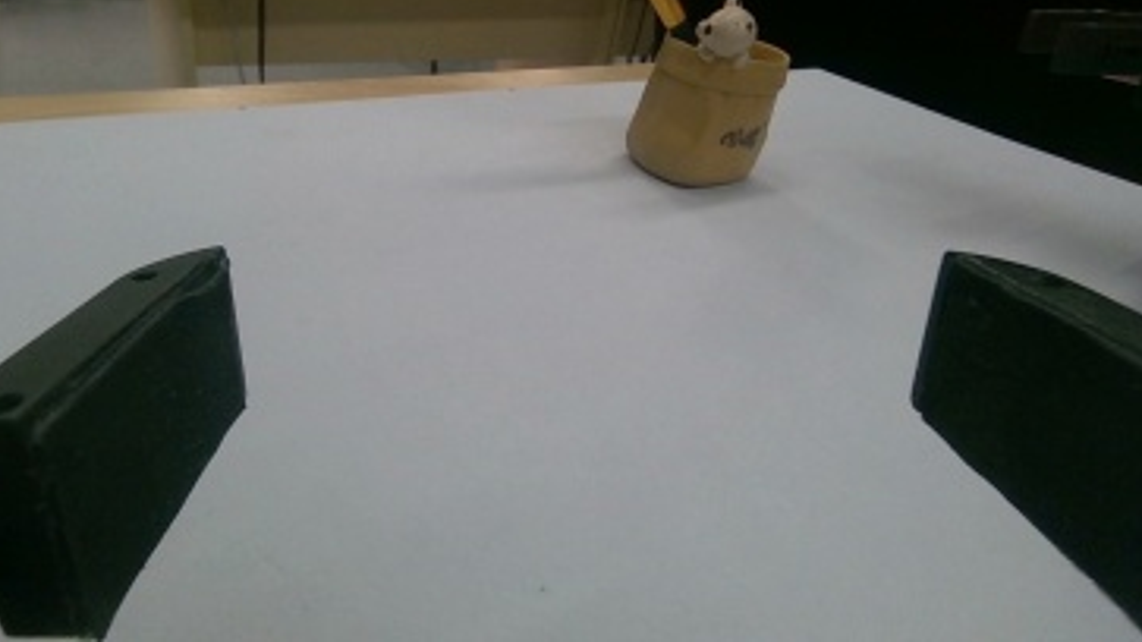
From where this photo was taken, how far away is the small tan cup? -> about 0.390 m
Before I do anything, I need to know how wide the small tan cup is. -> about 0.074 m
